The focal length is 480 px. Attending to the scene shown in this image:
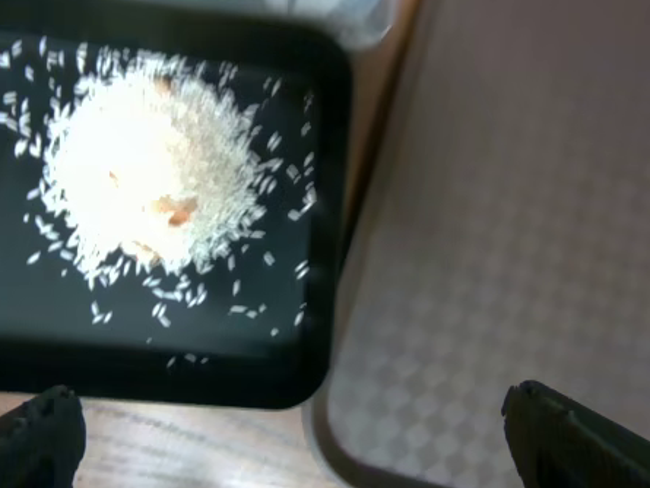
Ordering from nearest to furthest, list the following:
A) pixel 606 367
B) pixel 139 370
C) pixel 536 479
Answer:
pixel 536 479
pixel 139 370
pixel 606 367

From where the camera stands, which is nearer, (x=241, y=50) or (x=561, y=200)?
(x=241, y=50)

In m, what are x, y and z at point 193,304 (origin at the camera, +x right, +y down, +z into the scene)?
(-0.070, 0.032, 0.249)

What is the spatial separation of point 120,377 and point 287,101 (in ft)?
0.572

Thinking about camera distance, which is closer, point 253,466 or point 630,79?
point 253,466

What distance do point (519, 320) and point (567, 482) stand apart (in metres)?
0.215

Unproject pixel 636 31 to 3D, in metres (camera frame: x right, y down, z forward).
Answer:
(0.197, -0.135, 0.313)

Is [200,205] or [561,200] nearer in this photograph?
[200,205]

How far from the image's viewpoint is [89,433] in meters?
0.236

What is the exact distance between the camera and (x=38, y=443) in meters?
0.079

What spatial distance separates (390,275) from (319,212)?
5.4 centimetres

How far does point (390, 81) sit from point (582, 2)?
13.9 cm

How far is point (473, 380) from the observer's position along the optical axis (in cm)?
27.6

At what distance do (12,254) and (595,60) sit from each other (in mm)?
359

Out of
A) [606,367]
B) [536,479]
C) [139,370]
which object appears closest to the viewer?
[536,479]

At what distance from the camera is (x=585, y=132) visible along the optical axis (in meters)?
0.301

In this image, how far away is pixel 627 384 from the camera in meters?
0.294

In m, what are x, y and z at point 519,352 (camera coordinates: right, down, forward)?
(0.112, 0.063, 0.282)

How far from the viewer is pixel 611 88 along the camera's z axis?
30.7cm

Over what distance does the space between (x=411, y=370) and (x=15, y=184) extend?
0.235 m

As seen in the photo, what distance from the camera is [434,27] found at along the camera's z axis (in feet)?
0.937

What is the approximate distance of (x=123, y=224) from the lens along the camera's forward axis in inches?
9.55

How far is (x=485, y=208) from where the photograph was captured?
28.5 cm
